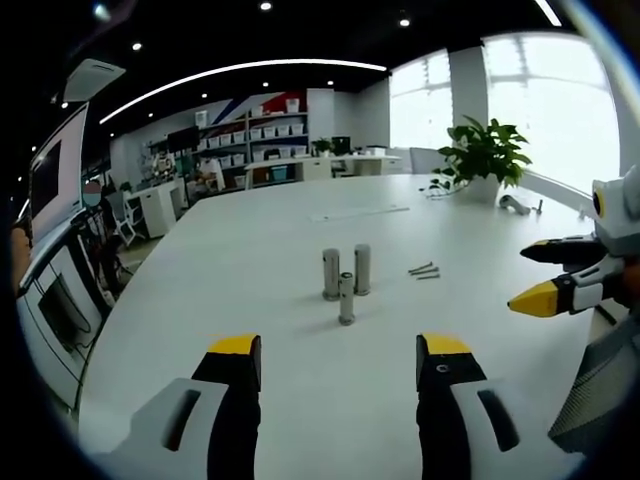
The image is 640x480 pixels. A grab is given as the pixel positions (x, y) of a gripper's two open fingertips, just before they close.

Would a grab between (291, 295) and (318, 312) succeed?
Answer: No

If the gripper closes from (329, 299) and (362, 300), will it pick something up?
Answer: Yes

